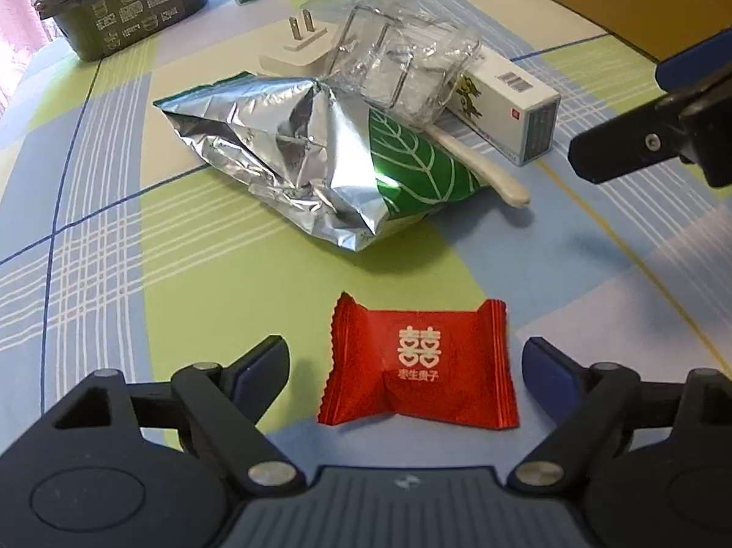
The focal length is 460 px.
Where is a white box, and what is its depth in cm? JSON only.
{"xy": [508, 103], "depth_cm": 20.7}
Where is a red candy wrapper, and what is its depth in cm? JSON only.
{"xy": [419, 369], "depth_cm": 13.9}
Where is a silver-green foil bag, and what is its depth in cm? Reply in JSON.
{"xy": [318, 155], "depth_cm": 19.4}
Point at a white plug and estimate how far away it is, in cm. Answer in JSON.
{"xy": [297, 48], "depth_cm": 27.0}
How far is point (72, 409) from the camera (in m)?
0.069
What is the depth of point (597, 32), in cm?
31.8
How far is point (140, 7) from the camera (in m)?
0.357
